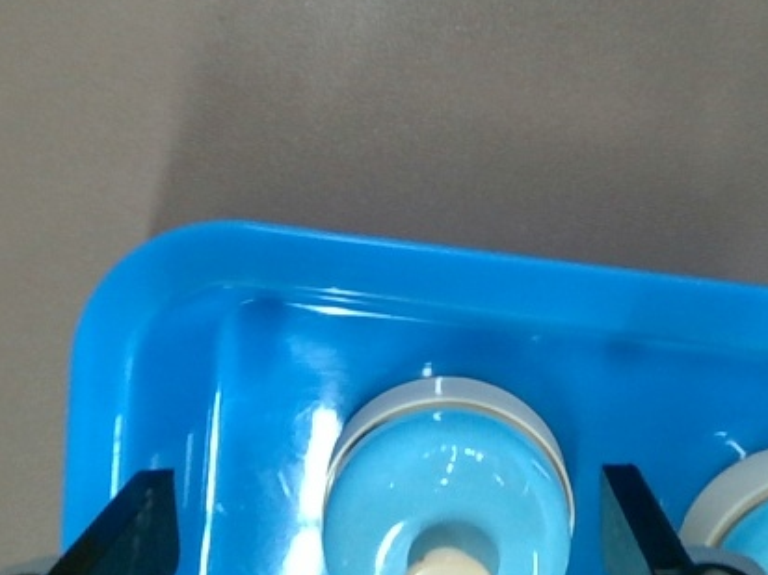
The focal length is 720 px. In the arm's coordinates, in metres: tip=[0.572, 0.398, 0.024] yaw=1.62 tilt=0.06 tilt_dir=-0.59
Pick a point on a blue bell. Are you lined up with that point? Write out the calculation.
Blue bell: pixel (449, 531)
Going straight down, the gripper lands at: (388, 479)
Offset right in the picture ≈ 0.014 m
Offset up in the picture ≈ -0.004 m
Picture right, in the arm's axes = (cos(yaw), sin(yaw)) = (cos(1.62), sin(1.62)) = (-0.049, 0.999)
Picture up, in the arm's axes = (-sin(yaw), cos(yaw)) = (-0.999, -0.049)
Move = offset right * picture right + offset up * picture up = 0.014 * (-0.049, 0.999) + (-0.004) * (-0.999, -0.049) = (0.003, 0.014) m
New position = tip + move = (0.572, 0.398) + (0.003, 0.014) = (0.575, 0.412) m
Length of the move = sqrt(0.003^2 + 0.014^2) = 0.014 m
Lined up (within 0.02 m)? 0.014 < 0.02, so yes
